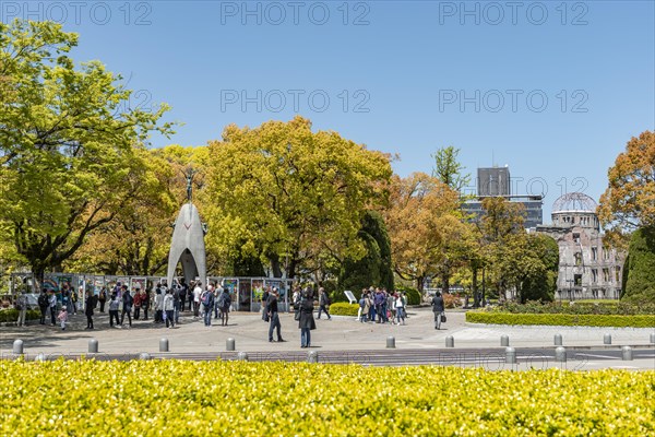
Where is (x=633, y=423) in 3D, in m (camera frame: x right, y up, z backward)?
(2.83, -1.89, -5.94)

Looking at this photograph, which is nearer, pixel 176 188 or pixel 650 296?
pixel 650 296

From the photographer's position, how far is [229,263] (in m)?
46.1

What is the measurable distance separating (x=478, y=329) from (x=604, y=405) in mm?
23222

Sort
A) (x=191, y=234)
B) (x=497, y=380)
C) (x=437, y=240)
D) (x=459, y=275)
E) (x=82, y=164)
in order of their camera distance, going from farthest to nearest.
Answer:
(x=459, y=275), (x=437, y=240), (x=191, y=234), (x=82, y=164), (x=497, y=380)

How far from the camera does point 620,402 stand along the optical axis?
6535 mm

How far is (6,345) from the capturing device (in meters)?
20.1

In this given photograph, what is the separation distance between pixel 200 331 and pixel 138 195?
46.2ft

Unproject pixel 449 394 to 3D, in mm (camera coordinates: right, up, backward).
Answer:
(1340, -1940, -7078)

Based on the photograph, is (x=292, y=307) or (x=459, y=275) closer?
(x=292, y=307)

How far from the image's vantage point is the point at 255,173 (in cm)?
3972

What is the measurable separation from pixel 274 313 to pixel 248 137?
21.3m

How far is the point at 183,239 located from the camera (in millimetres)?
35719

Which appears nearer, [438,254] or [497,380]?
[497,380]

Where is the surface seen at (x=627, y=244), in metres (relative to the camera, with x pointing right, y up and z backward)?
(20.33, -1.74, -43.62)

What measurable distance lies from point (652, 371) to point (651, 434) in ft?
12.2

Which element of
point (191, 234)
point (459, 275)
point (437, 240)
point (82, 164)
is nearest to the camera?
point (82, 164)

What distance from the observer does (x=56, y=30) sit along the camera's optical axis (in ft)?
83.0

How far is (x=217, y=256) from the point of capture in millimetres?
50281

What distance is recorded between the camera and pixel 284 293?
3884 centimetres

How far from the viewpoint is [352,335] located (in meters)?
26.6

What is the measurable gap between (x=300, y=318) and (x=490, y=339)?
10.3m

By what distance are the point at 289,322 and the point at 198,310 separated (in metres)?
4.85
